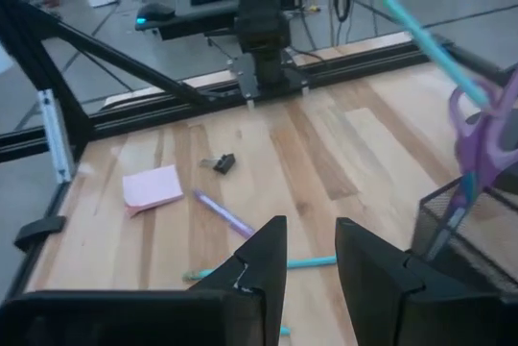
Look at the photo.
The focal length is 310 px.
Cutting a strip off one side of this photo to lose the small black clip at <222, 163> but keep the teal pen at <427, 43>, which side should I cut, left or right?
left

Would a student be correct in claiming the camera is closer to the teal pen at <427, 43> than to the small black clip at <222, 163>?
yes

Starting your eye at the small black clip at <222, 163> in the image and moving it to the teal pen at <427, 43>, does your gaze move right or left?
right

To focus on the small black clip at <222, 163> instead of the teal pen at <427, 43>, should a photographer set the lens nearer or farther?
farther

